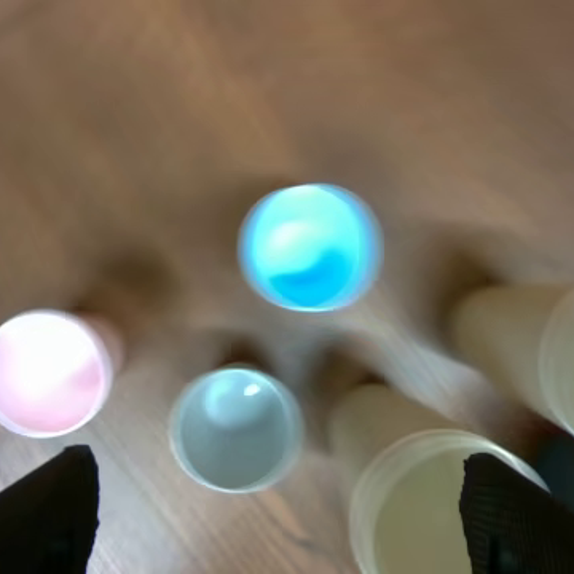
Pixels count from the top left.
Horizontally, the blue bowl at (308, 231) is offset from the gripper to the right.
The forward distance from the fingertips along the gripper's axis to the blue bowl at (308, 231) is 30.0cm.
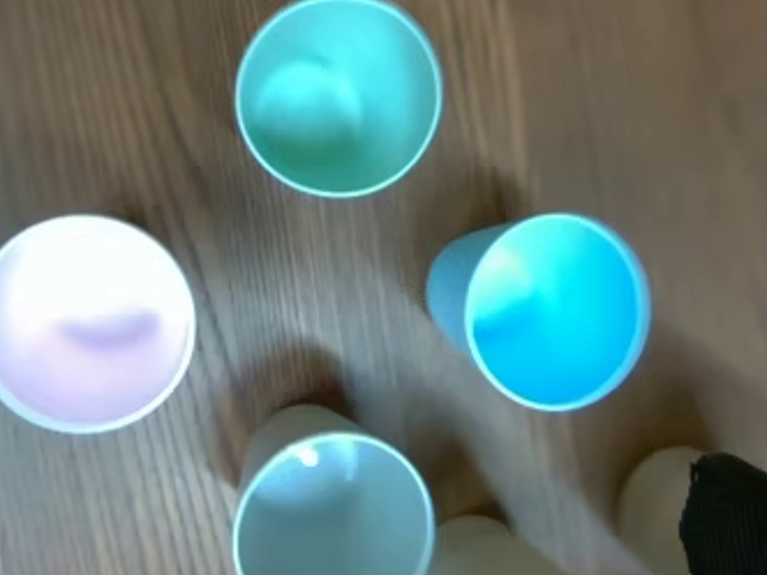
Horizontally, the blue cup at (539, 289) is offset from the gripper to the right.
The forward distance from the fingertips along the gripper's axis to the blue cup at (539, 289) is 23.7cm.
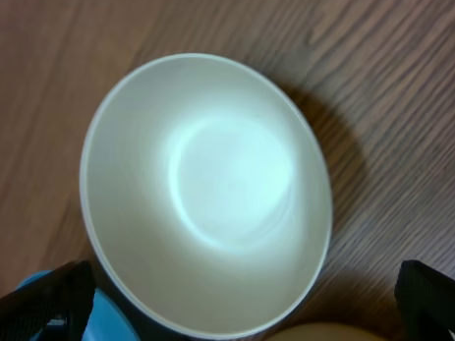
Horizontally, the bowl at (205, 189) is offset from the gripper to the left.
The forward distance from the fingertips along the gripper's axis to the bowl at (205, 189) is 15.0cm.
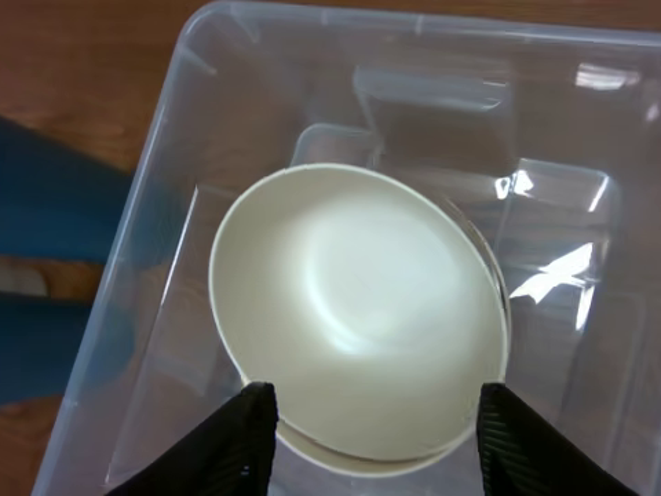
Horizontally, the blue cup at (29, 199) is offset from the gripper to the left.
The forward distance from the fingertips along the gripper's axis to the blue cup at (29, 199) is 17.4cm.
